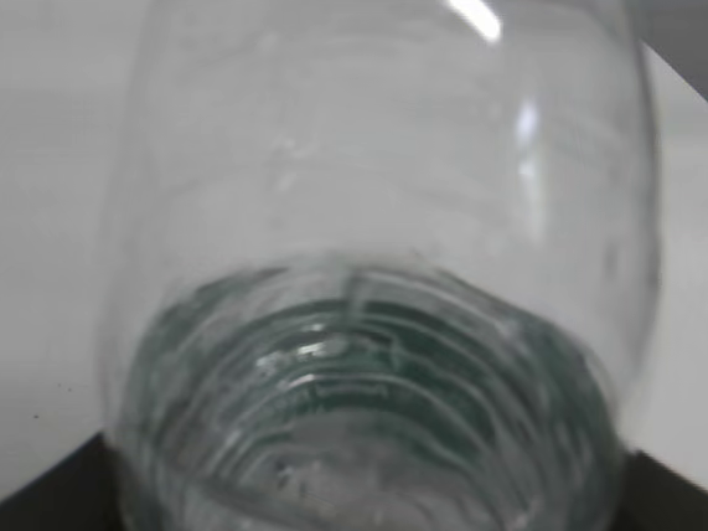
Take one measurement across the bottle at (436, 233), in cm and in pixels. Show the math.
Real span ≈ 23.9 cm
Endpoints: (108, 233), (656, 233)
Span in the image = 656 − 108 = 548 px
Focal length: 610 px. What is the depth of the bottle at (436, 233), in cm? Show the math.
Distance = focal length × real span / span in the image = 610 × 23.9 / 548 = 26.6 cm
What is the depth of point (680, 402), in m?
0.198
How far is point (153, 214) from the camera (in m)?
0.270
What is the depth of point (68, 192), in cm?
28.8
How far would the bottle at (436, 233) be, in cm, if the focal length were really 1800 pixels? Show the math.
Distance = focal length × real span / span in the image = 1800 × 23.9 / 548 = 78.5 cm
